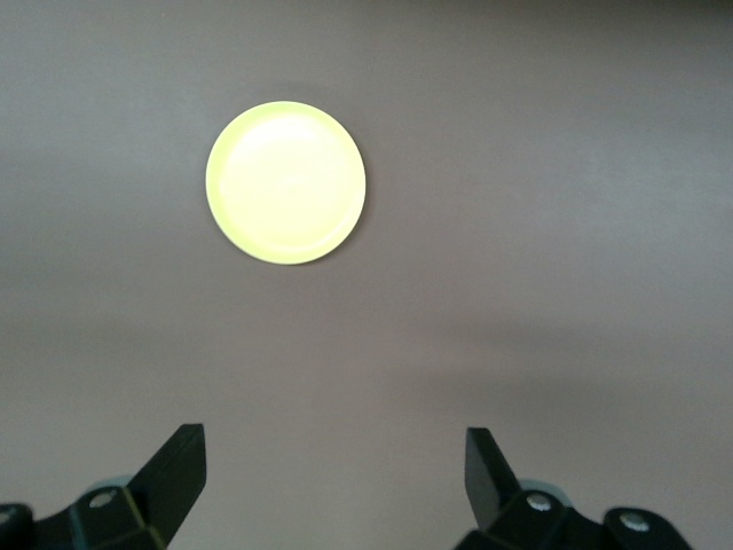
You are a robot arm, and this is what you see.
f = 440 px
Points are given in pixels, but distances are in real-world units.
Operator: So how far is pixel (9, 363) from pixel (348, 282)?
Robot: 44.3 cm
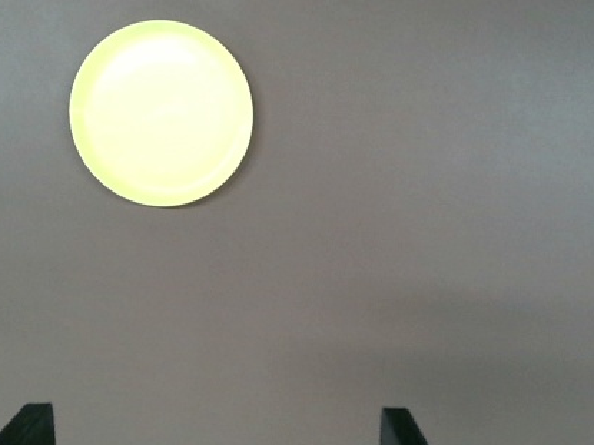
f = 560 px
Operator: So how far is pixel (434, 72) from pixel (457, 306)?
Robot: 25.1 cm
